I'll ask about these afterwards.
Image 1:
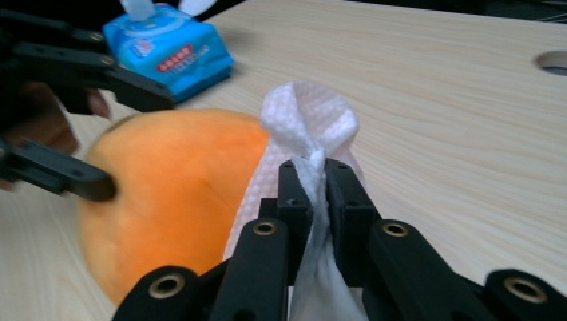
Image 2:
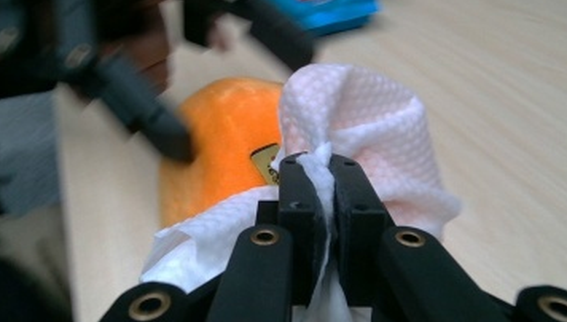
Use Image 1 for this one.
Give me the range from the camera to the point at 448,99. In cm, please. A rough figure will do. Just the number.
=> 28
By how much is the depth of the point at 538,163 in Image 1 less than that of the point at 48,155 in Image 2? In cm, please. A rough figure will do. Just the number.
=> 98
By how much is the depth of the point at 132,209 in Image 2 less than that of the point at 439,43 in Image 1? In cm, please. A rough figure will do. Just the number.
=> 11
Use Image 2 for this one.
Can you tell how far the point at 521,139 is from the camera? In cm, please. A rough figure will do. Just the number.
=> 26
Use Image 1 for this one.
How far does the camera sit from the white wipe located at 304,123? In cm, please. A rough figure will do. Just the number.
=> 11
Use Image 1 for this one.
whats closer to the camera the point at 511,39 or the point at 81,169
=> point at 81,169
